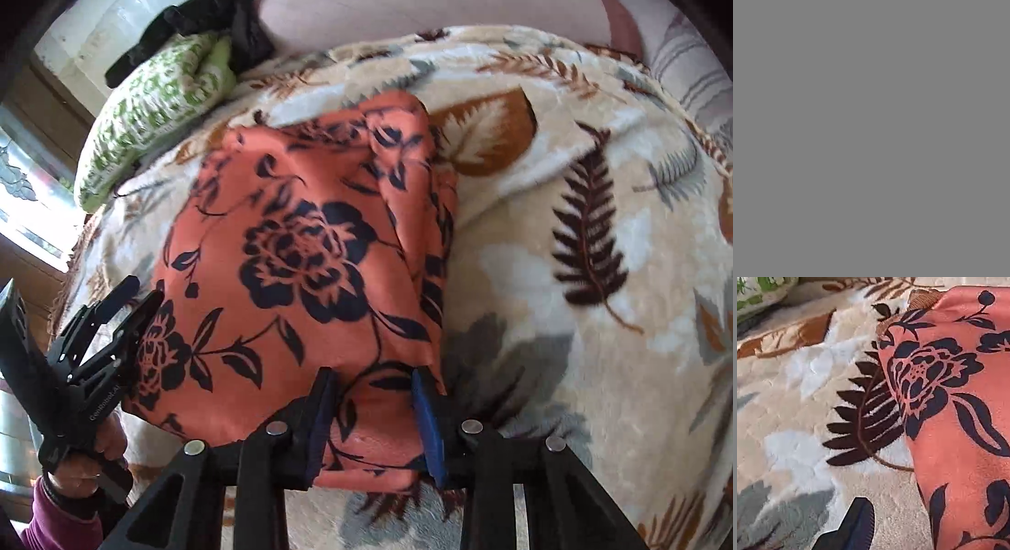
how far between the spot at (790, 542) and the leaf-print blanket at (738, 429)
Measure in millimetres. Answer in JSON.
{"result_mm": 128}

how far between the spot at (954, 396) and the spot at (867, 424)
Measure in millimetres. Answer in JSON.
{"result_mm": 92}

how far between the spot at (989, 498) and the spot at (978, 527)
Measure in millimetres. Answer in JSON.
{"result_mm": 12}

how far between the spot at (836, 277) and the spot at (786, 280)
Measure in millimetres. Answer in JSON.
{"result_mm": 104}

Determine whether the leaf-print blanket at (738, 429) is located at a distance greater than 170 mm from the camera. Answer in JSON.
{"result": true}

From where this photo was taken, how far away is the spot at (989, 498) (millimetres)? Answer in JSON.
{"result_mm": 108}

